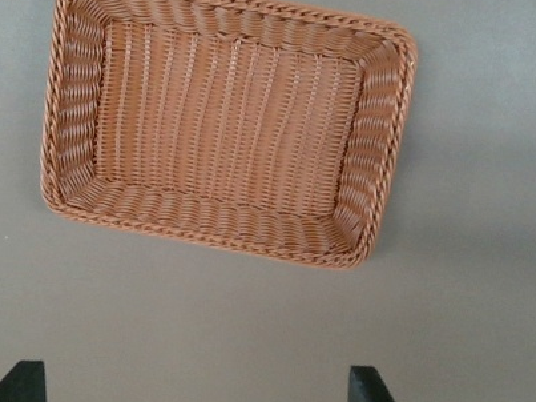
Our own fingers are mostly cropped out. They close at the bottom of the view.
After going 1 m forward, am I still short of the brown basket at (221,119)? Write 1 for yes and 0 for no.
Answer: 0
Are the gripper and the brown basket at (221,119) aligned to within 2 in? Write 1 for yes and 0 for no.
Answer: 0
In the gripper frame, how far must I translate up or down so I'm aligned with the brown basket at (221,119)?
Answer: up by 0.113 m
